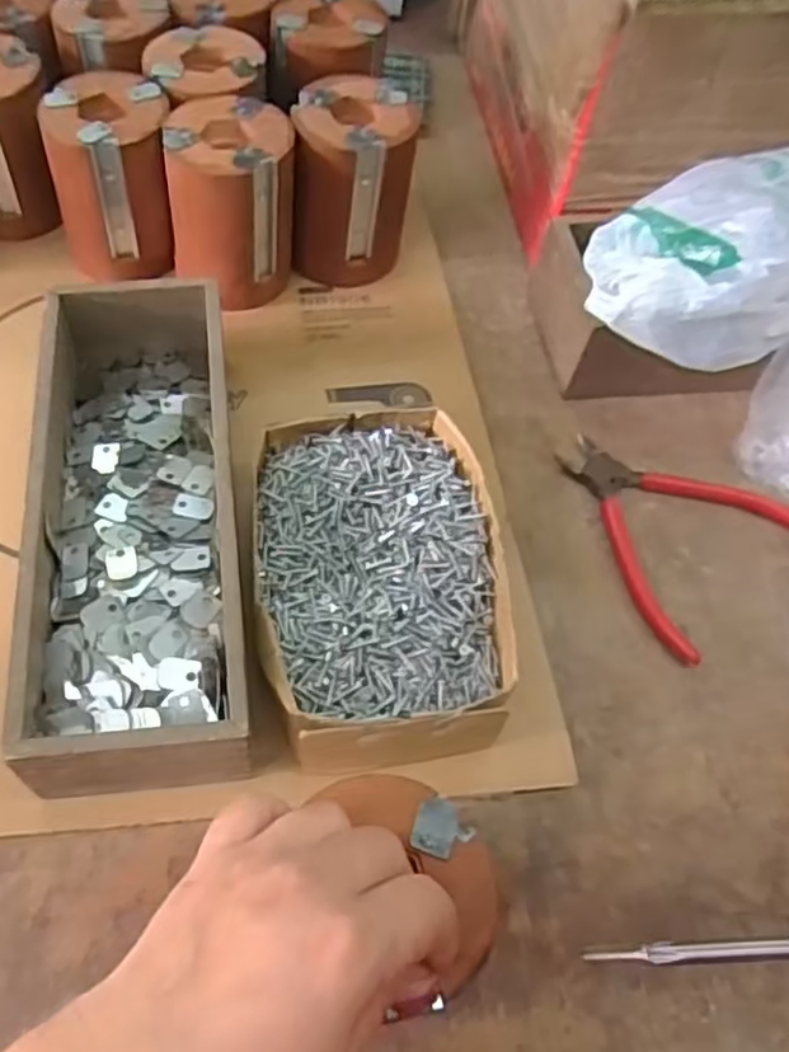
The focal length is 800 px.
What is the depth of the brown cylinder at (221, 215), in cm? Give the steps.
Opposite edges: (226, 95), (244, 310)
Real size ≈ 14.0 cm
Apparent size = √((244 - 226)² + (310 - 95)²) = 216 px
Depth = focal length · real size / apparent size = 800 · 14.0 / 216 = 51.9 cm
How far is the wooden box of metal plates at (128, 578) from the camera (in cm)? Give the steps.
Opposite edges: (108, 287), (128, 791)
Real size ≈ 26.5 cm
Apparent size = √((128 - 108)² + (791 - 287)²) = 504 px
Depth = focal length · real size / apparent size = 800 · 26.5 / 504 = 42.1 cm
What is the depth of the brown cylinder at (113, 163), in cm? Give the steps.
Opposite edges: (102, 71), (108, 281)
Real size ≈ 13.9 cm
Apparent size = √((108 - 102)² + (281 - 71)²) = 210 px
Depth = focal length · real size / apparent size = 800 · 13.9 / 210 = 53.0 cm
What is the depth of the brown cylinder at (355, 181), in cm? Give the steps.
Opposite edges: (352, 75), (352, 287)
Real size ≈ 14.1 cm
Apparent size = 287 - 75 = 212 px
Depth = focal length · real size / apparent size = 800 · 14.1 / 212 = 53.2 cm
